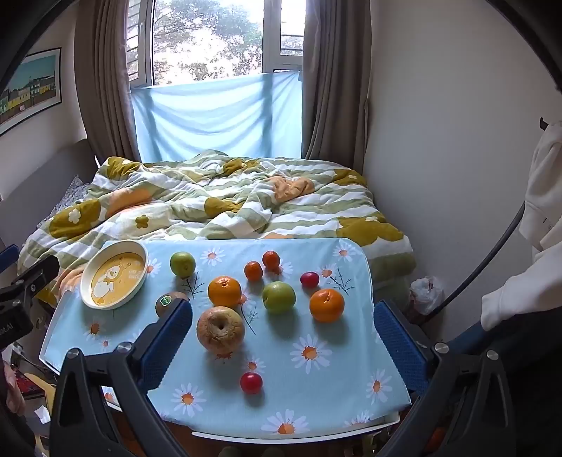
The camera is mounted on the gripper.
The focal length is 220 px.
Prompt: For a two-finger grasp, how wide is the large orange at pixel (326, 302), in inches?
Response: ~2.2 in

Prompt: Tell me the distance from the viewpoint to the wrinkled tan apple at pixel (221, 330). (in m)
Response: ~0.273 m

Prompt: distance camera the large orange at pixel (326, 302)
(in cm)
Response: ~32.5 cm

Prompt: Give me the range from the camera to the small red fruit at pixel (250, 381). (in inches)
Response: ~9.6 in

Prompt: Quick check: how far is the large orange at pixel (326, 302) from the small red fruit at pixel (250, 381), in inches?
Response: ~6.6 in

